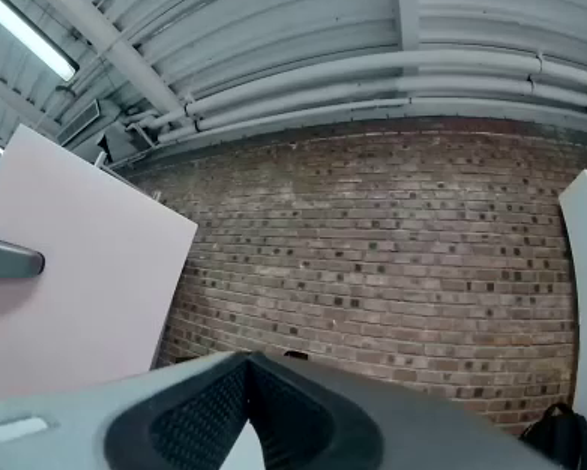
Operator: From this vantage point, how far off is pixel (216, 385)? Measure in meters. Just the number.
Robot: 0.073
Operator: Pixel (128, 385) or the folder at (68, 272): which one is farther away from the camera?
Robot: folder at (68, 272)
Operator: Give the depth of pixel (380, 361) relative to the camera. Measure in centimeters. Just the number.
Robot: 95.5
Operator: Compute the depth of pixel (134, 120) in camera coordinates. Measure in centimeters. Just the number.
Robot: 176.7
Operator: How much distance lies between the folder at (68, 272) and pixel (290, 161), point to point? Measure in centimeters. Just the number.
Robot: 153.5
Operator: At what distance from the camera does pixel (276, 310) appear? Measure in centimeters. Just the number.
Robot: 117.0
